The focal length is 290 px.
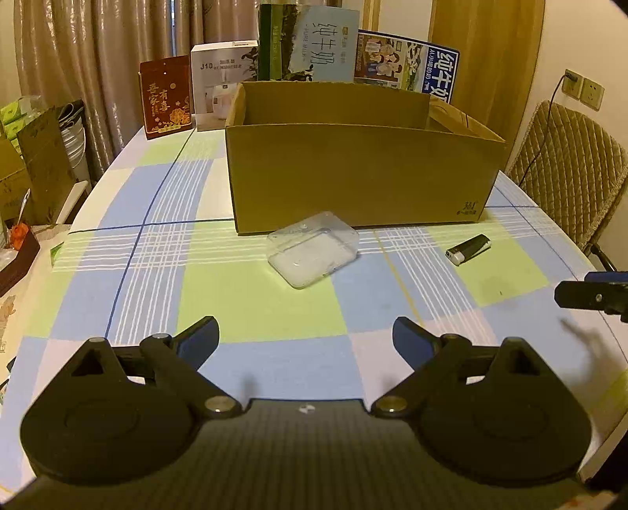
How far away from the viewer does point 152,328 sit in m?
0.230

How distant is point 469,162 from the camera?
0.301 metres

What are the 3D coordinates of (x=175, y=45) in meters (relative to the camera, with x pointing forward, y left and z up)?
(1.065, 0.634, 0.986)

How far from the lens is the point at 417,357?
0.106m

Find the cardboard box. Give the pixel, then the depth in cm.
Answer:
(361, 176), 29.8 cm

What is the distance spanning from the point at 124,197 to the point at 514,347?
47.3 centimetres

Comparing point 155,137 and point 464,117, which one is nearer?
point 464,117

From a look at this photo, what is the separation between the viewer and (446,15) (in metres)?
0.544

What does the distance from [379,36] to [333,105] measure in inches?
11.22

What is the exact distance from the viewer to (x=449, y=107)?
394 millimetres

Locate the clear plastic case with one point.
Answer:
[313,249]

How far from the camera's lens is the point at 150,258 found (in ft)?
0.966

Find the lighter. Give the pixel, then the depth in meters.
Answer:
(468, 249), 0.320 meters

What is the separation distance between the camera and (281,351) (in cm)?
22.6

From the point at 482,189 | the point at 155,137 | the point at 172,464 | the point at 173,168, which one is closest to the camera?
the point at 172,464

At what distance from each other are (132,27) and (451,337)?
5.508 ft

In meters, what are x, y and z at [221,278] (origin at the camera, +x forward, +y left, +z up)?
(0.283, 0.084, -0.030)

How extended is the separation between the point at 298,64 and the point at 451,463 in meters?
0.629

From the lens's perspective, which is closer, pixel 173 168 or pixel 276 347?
pixel 276 347

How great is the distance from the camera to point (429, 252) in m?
0.328
